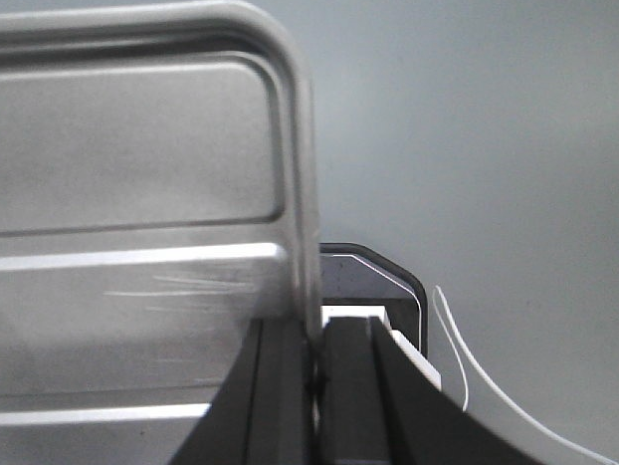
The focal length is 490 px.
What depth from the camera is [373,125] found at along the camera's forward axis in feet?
3.07

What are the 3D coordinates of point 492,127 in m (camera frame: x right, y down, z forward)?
(0.334, -0.192, 0.892)

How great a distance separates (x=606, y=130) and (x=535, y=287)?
0.37 m

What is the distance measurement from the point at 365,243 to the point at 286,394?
36.61 inches

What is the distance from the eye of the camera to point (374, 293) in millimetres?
979

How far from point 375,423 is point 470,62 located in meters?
1.00

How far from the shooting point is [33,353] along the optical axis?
0.13 meters

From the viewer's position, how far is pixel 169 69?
4.51 inches

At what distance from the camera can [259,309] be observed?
0.12m

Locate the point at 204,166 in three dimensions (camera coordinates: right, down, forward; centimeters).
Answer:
(-2.4, -1.5, 11.0)

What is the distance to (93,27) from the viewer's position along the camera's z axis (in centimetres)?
10.8

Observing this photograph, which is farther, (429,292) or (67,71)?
(429,292)

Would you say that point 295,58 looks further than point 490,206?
No

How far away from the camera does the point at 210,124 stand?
0.11m

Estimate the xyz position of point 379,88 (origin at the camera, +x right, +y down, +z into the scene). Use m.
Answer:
(0.139, -0.285, 0.955)

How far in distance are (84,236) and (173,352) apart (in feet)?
0.12

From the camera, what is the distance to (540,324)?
2.997ft

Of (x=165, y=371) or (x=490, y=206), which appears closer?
(x=165, y=371)

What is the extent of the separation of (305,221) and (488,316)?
970 mm

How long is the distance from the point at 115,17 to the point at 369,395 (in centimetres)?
9.5

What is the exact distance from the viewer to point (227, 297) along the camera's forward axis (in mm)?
119
